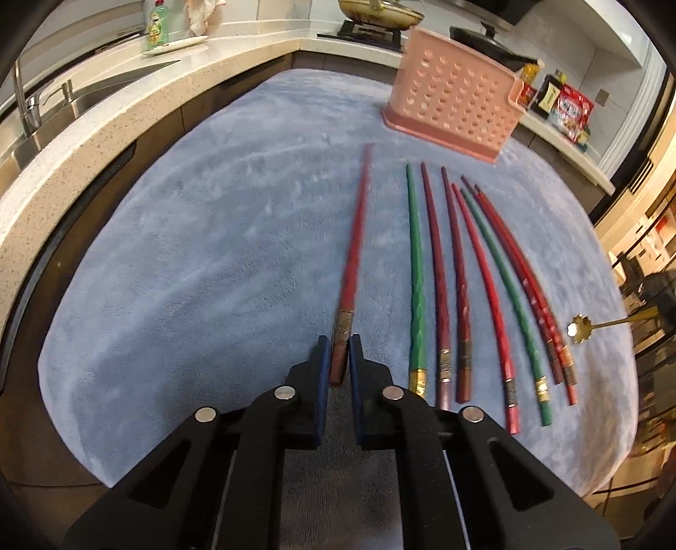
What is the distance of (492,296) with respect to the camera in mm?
173

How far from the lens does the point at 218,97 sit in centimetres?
31.8

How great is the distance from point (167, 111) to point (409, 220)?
0.994 ft

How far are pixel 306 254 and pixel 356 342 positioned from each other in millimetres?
69

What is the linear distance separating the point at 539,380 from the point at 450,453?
0.139m

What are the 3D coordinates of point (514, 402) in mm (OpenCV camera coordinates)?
(118, 86, 129)

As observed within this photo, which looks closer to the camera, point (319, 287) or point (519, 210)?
point (319, 287)

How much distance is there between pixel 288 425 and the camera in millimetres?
69

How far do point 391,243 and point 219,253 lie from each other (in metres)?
0.118

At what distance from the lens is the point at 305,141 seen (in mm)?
237

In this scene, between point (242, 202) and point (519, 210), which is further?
point (519, 210)

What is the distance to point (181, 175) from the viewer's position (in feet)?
0.605

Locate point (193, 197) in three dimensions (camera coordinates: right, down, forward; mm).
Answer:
(-113, -60, 174)

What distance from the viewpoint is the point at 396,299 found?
15.9cm

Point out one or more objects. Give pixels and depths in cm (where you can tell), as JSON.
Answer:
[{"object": "pink perforated holder", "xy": [456, 110], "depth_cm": 26.0}, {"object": "sink", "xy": [85, 93]}, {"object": "blue-grey cloth", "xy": [211, 254], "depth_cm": 15.1}, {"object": "dark red chopstick", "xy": [355, 254], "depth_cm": 17.1}, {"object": "gold spoon", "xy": [578, 330]}]

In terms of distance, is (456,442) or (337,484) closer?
(456,442)

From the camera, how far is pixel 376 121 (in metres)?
0.302

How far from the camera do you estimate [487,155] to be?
31.5 centimetres
